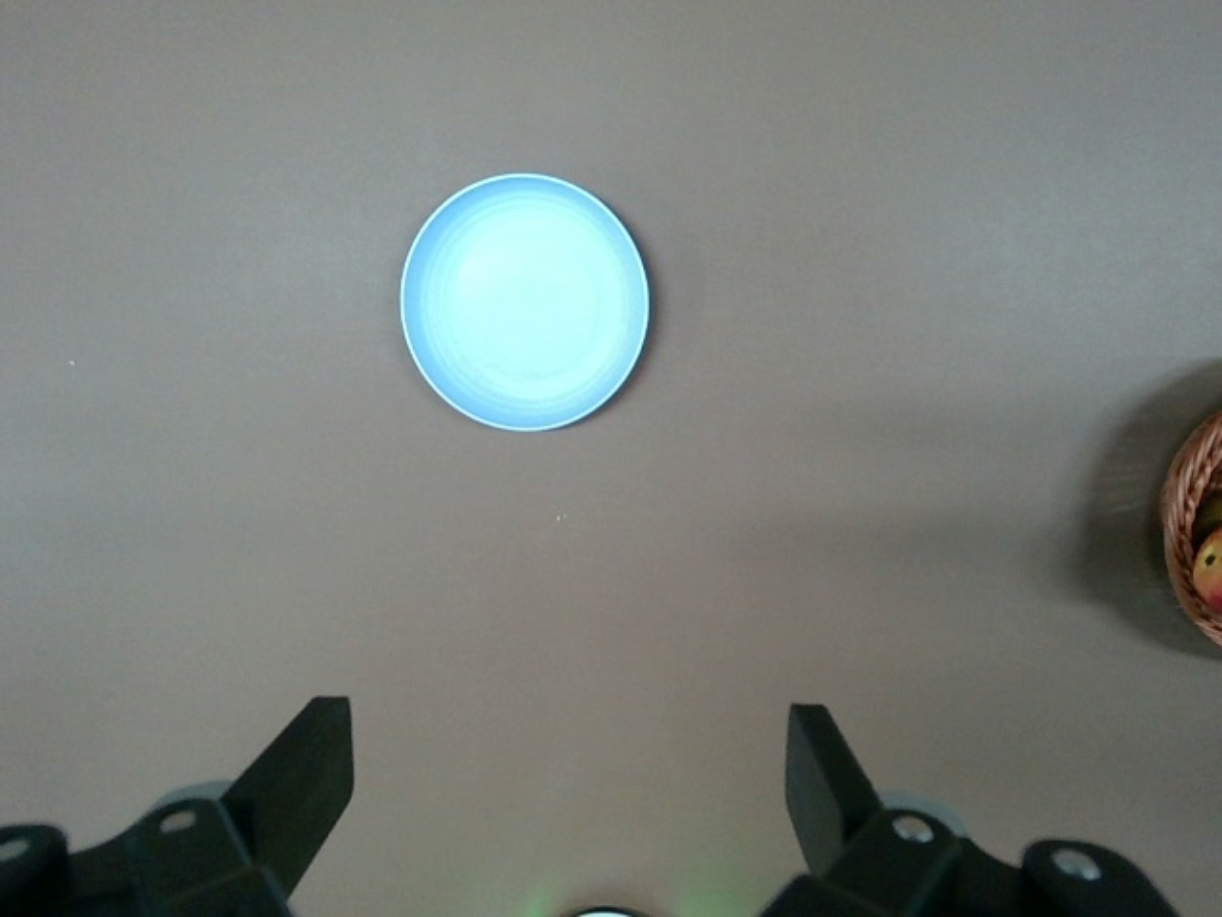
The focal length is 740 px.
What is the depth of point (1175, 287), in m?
0.56
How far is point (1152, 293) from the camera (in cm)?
56.4
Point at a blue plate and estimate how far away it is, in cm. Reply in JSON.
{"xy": [524, 302], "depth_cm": 60.3}
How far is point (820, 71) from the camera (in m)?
0.56
